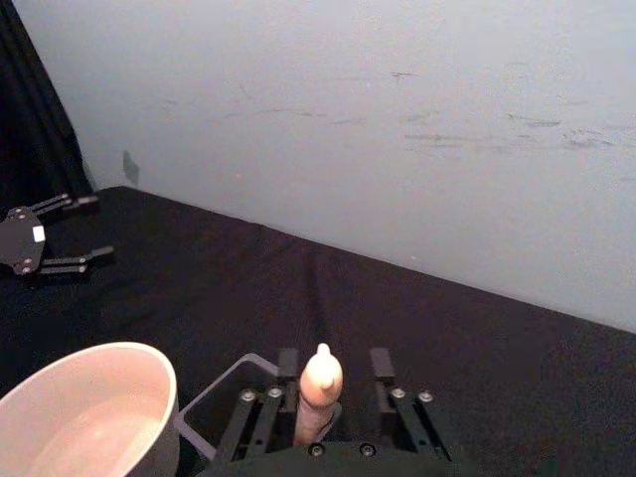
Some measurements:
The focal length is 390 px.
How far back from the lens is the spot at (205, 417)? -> 19.0 cm
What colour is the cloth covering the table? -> The cloth is black.
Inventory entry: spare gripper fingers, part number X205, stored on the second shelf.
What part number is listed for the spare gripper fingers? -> X205
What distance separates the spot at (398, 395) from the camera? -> 13.7 cm
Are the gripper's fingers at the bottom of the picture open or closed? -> The gripper's fingers are open.
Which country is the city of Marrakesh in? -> Morocco
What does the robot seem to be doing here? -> Reaching for a pale, rounded object
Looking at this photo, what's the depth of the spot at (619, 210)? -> 31.6 cm
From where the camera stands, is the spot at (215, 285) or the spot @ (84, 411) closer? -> the spot @ (84, 411)
